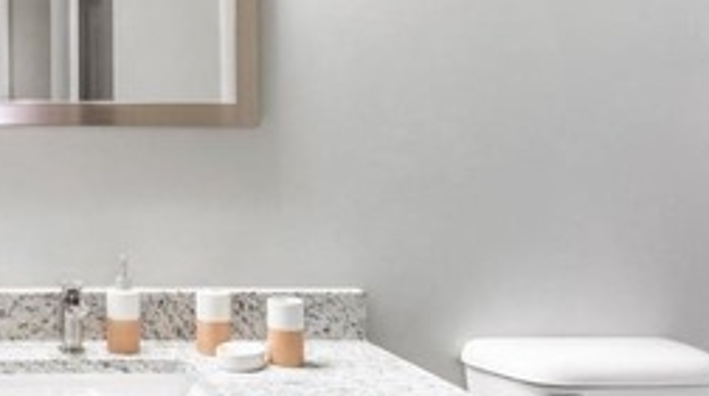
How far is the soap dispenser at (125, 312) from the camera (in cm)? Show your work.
Endpoints: (121, 258), (123, 355)
Real span ≈ 17.5 cm
Apparent span = √((123 - 121)² + (355 - 258)²) = 97 px
Focal length ≈ 990 px
Depth = focal length · real span / apparent span = 990 · 17.5 / 97 = 178.6 cm
